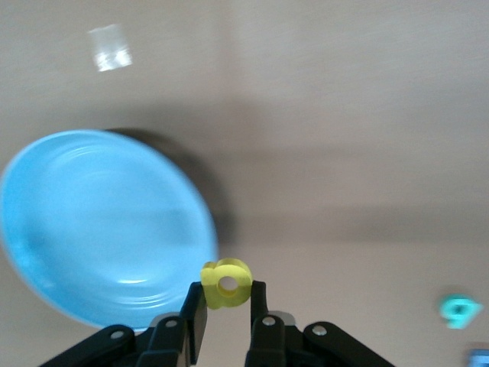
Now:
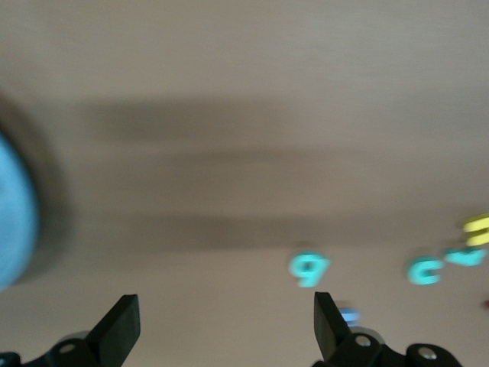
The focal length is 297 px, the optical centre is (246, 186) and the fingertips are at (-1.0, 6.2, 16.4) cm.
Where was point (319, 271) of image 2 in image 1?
[471, 314]
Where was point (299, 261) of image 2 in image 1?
[450, 304]
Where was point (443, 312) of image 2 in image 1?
out of view
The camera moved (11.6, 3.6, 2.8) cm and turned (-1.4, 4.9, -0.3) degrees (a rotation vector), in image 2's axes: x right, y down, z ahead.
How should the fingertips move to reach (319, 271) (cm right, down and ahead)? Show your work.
Match in image 1: (471, 314)
Lens distortion: small
Without the rotation = (471, 314) rotated by (1.4, -4.9, 0.3) degrees = (431, 300)
Parallax in x = 431 - 319 = 112 px
Pixels from centre = 431 - 246 = 185 px
Depth = (focal length · move right - pixels from centre · move ahead) / parallax = (297 · 11.6 - 185 · 2.8) / 112 = (3445.2 - 518) / 112 = 2927.2 / 112 = 26.1 cm
Right of the camera = (x - centre x) · depth / focal length = (319 - 246) · 26.1 / 297 = 6.4 cm
Down from the camera = (y - centre y) · depth / focal length = (271 - 186) · 26.1 / 297 = 7.5 cm
From the fingertips = (right, down, depth) - fingertips = (6.4, 7.5, 26.1) - (-1.0, 6.2, 16.4) = (7.4, 1.3, 9.7) cm
Is that point where the fingertips would close? no
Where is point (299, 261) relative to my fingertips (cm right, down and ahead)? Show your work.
Match in image 1: (450, 304)
Lens distortion: small
Without the rotation = (450, 304) rotated by (1.4, -4.9, 0.3) degrees = (412, 291)
Parallax in x = 412 - 299 = 113 px
Pixels from centre = 412 - 246 = 166 px
Depth = (focal length · move right - pixels from centre · move ahead) / parallax = (297 · 11.6 - 166 · 2.8) / 113 = (3445.2 - 464.8) / 113 = 2980.4 / 113 = 26.4 cm
Right of the camera = (x - centre x) · depth / focal length = (299 - 246) · 26.4 / 297 = 4.7 cm
Down from the camera = (y - centre y) · depth / focal length = (261 - 186) · 26.4 / 297 = 6.7 cm
From the fingertips = (right, down, depth) - fingertips = (4.7, 6.7, 26.4) - (-1.0, 6.2, 16.4) = (5.7, 0.5, 10.0) cm
Is that point where the fingertips would close? no
